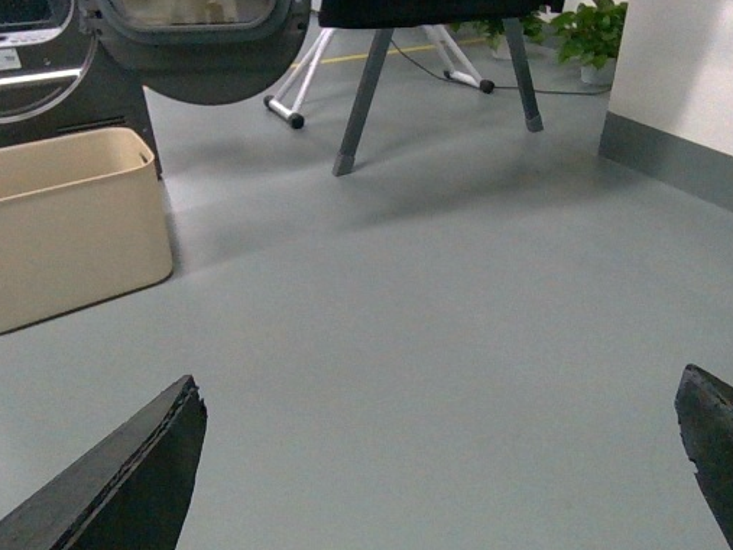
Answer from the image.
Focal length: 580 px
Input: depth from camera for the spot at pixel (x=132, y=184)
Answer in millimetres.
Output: I'd estimate 953mm.
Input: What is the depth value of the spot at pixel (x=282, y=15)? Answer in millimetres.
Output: Looks like 1009mm.
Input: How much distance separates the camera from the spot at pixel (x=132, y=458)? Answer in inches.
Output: It's 3in away.
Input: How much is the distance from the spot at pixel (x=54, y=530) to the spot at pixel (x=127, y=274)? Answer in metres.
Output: The distance is about 1.02m.
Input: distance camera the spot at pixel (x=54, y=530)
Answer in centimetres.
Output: Estimated at 7cm.
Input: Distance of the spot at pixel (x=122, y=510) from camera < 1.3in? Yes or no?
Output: no
